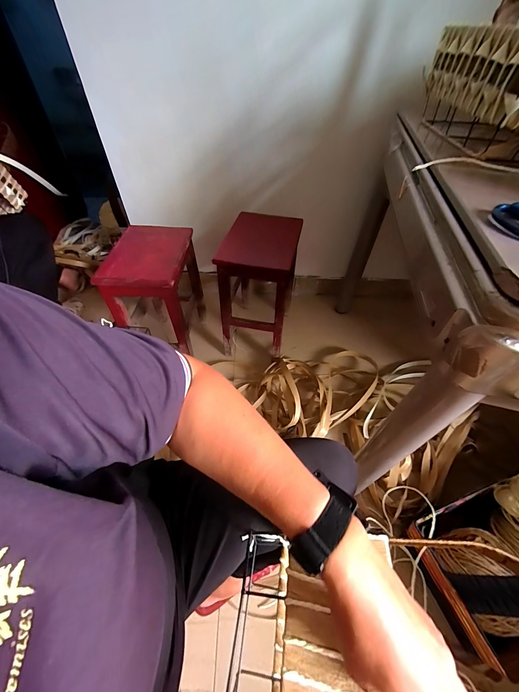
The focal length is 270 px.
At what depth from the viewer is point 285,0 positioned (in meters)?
0.66

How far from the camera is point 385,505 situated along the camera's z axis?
2.540 feet

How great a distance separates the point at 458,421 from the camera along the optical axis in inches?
35.96

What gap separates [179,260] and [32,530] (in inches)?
30.03

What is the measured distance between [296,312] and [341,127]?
28.82 inches

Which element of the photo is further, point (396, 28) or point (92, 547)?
point (396, 28)

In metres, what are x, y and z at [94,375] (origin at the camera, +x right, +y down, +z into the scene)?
(-0.112, 0.020, 0.186)

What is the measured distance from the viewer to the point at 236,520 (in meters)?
0.38

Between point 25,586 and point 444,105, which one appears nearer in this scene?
point 25,586

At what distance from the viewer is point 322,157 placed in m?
1.07

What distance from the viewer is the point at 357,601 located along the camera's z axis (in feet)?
0.63

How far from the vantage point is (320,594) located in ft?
0.89

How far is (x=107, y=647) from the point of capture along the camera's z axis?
17.4 centimetres

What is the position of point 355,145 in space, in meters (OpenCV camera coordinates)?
(0.362, -0.759, 1.035)

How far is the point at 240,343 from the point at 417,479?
32.46 inches

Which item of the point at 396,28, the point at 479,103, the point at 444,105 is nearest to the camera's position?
the point at 479,103

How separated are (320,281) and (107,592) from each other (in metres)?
1.38

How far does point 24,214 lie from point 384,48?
4.580ft

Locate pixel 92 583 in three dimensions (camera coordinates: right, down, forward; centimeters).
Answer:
(-11.1, 15.8, 18.2)

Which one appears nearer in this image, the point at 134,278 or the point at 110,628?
the point at 110,628

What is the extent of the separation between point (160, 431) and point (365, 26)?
114.3cm

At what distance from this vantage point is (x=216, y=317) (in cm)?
134.9

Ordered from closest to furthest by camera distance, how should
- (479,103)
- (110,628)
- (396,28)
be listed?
1. (110,628)
2. (479,103)
3. (396,28)
